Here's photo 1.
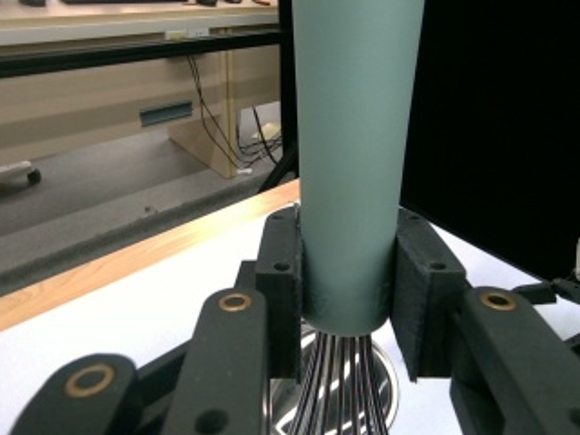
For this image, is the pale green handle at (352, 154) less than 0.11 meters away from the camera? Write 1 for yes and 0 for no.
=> 1
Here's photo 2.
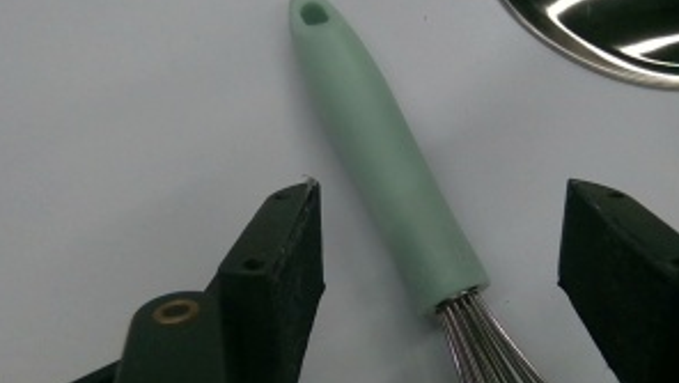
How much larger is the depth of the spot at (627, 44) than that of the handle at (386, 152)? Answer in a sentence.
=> My estimate is 0.03 meters.
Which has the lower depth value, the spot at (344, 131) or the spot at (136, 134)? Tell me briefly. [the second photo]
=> The spot at (344, 131), by the look of it.
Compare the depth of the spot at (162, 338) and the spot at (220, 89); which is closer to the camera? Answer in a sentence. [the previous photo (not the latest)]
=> The spot at (162, 338) is nearer.
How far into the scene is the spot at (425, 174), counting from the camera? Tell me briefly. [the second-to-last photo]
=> Looks like 1.14 meters.
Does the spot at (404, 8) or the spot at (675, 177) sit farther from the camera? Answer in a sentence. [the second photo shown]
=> The spot at (404, 8) lies farther out.
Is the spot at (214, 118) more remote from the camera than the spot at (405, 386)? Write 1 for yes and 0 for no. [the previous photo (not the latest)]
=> 1
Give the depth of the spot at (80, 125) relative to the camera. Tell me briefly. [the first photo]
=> 1.34 meters, roughly.
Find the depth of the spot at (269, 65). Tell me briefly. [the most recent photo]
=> Depth: 0.19 meters.
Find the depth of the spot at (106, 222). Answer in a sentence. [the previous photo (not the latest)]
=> It's roughly 1.55 meters from the lens.
